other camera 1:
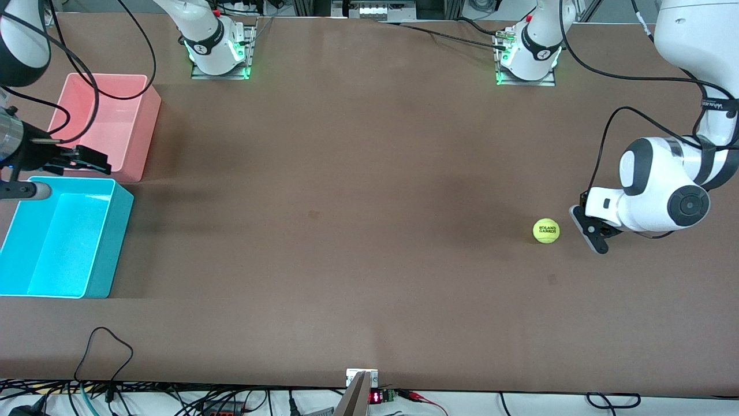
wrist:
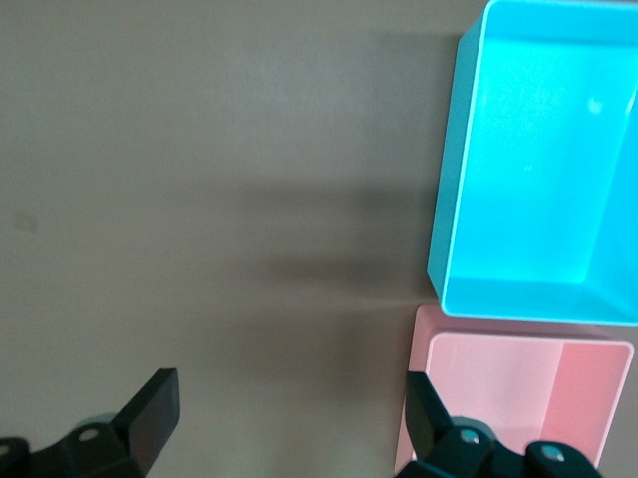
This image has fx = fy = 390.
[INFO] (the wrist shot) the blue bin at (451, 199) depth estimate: 16.6 inches
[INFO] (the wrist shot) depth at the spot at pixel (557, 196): 19.5 inches
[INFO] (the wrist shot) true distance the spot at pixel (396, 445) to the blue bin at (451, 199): 16.1 inches
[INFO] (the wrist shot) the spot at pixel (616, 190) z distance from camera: 18.9 inches
